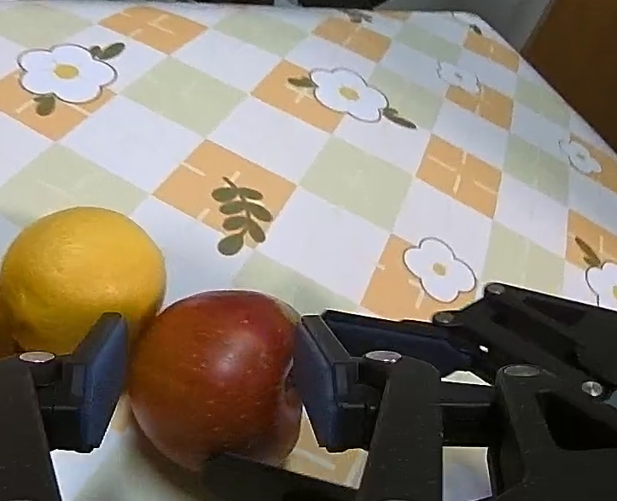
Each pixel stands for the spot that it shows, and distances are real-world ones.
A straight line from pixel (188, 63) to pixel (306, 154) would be 3.8 in long.
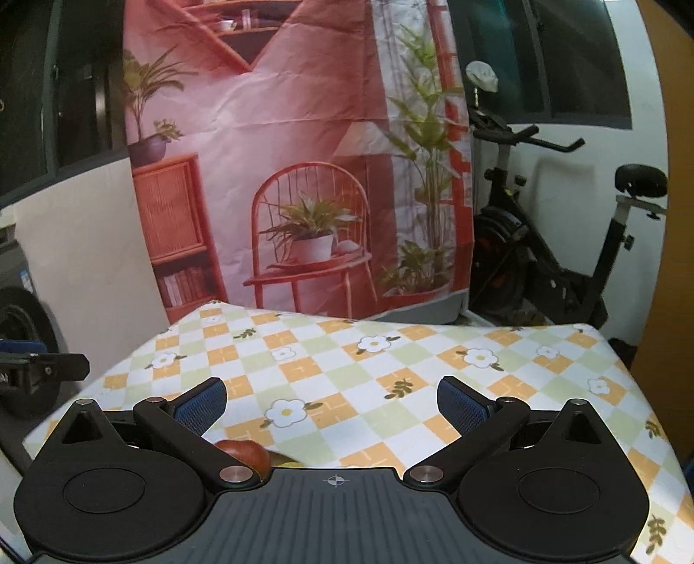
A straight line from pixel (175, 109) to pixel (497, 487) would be 41.1 in long.
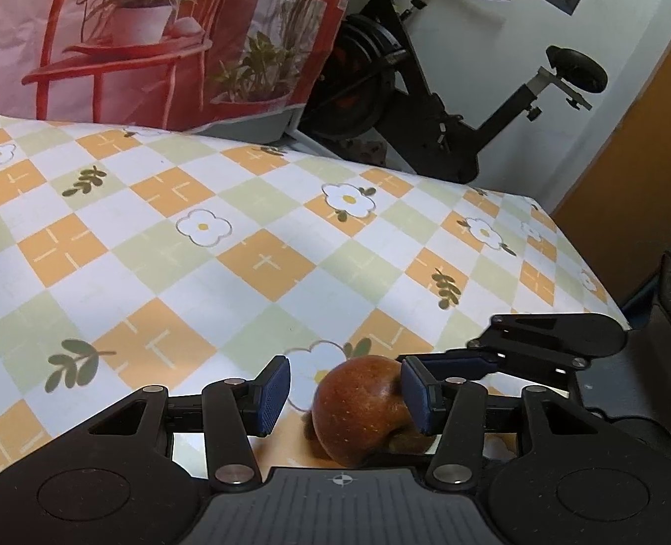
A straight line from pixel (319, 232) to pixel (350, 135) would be 44.1 in long.
